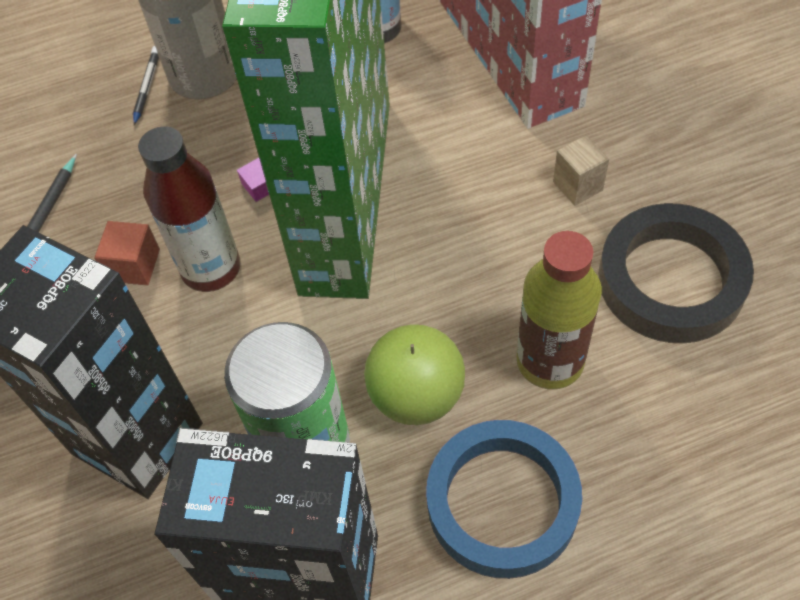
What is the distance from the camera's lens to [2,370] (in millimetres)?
574

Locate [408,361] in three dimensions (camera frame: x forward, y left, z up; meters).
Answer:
(0.654, -0.006, -0.041)

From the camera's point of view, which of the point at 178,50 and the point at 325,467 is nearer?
the point at 325,467

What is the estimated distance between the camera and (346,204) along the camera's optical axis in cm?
65.2

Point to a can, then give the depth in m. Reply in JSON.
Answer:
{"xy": [285, 384], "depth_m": 0.586}

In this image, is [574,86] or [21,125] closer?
[574,86]

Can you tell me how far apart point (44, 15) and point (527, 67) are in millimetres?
482

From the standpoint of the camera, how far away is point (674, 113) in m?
0.836

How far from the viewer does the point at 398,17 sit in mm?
888

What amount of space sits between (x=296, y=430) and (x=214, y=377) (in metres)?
0.152

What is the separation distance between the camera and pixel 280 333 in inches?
23.80

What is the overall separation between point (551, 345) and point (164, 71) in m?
0.443

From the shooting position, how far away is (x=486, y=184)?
80.8 cm

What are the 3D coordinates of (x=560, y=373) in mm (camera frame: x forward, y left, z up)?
(687, -113, -52)

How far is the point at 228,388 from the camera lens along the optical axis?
59.0 centimetres

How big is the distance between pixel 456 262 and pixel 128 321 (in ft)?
0.955

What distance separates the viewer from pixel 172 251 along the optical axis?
0.728 metres

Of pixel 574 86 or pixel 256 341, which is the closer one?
pixel 256 341
